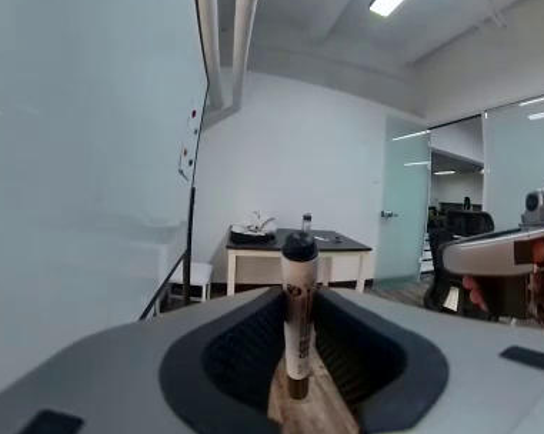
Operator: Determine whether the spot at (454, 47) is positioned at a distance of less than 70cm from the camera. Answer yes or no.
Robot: no
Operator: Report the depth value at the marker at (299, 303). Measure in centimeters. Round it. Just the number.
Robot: 11
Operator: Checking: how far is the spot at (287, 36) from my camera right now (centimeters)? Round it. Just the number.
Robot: 212
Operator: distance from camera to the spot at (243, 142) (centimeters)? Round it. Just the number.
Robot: 219
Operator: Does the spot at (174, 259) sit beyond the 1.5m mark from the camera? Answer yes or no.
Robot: no
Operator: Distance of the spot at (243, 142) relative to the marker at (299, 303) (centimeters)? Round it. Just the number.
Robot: 226
